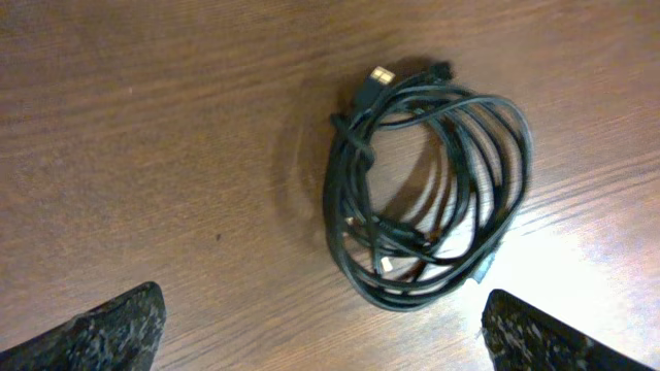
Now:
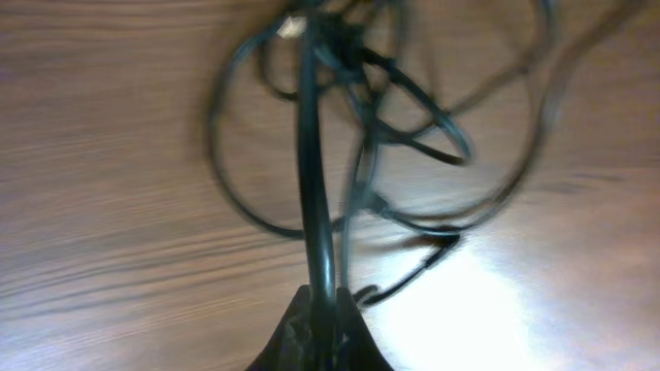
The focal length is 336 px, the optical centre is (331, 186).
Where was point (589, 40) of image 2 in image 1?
out of view
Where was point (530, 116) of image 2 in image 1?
out of view
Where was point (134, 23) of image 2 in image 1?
[450, 48]
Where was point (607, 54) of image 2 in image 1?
out of view
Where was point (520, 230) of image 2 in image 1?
out of view
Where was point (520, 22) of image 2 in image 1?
out of view
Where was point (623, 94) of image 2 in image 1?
out of view
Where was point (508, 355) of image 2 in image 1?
out of view
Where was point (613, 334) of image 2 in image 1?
out of view
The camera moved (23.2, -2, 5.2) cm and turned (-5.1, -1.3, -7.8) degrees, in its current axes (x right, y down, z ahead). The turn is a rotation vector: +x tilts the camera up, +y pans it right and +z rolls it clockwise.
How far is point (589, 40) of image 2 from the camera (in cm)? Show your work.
In image 1: out of view, so can't triangulate
Depth by eye: about 26.5 cm
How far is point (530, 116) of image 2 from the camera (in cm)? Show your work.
In image 1: out of view, so can't triangulate
Depth by eye: about 26.7 cm
